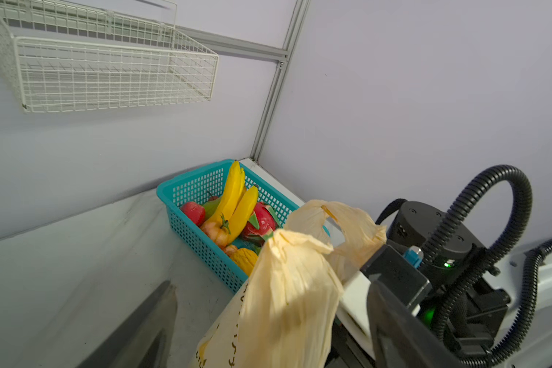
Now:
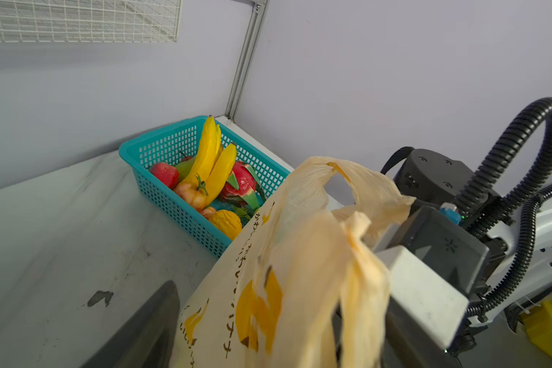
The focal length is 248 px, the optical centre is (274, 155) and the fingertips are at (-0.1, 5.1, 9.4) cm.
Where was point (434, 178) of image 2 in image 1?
[419, 228]
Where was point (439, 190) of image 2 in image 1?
[421, 238]
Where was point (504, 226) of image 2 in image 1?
[497, 277]
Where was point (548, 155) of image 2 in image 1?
[519, 212]
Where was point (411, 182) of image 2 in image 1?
[401, 231]
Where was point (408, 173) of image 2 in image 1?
[399, 223]
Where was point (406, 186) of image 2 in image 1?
[398, 234]
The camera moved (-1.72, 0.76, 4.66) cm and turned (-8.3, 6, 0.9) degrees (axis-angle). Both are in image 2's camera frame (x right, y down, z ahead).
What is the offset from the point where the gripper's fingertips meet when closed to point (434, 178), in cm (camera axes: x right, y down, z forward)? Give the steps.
In image 1: (419, 228)
Lens distortion: small
Corrected for the turn = (419, 228) rotated by (8.3, -6, -0.9) degrees = (383, 186)
Shift in x = 383 - 434 = -51 px
Pixels from centre = 383 - 274 = 109 px
Depth = (focal length * move right - pixels from centre * move ahead) / shift = (248 * (-1.72) - 109 * 4.66) / (-51) = (-426.56 - 507.94) / (-51) = -934.5 / (-51) = 18.3 cm
Right of the camera = (x - centre x) * depth / focal length = (434 - 274) * 18.3 / 248 = 11.8 cm
Down from the camera = (y - centre y) * depth / focal length = (178 - 155) * 18.3 / 248 = 1.7 cm
From the fingertips = (right, down, depth) - fingertips = (11.8, 1.7, 18.3) - (-0.1, 5.1, 9.4) = (11.9, -3.4, 8.9) cm
Between the fingers? no
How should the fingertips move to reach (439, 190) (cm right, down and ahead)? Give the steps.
In image 1: (421, 238)
Lens distortion: small
Corrected for the turn = (421, 238) rotated by (8.3, -6, -0.9) degrees = (384, 194)
Shift in x = 384 - 439 = -55 px
Pixels from centre = 384 - 274 = 110 px
Depth = (focal length * move right - pixels from centre * move ahead) / shift = (248 * (-1.72) - 110 * 4.66) / (-55) = (-426.56 - 512.6) / (-55) = -939.16 / (-55) = 17.1 cm
Right of the camera = (x - centre x) * depth / focal length = (439 - 274) * 17.1 / 248 = 11.4 cm
Down from the camera = (y - centre y) * depth / focal length = (190 - 155) * 17.1 / 248 = 2.4 cm
From the fingertips = (right, down, depth) - fingertips = (11.4, 2.4, 17.1) - (-0.1, 5.1, 9.4) = (11.5, -2.7, 7.7) cm
Between the fingers? no
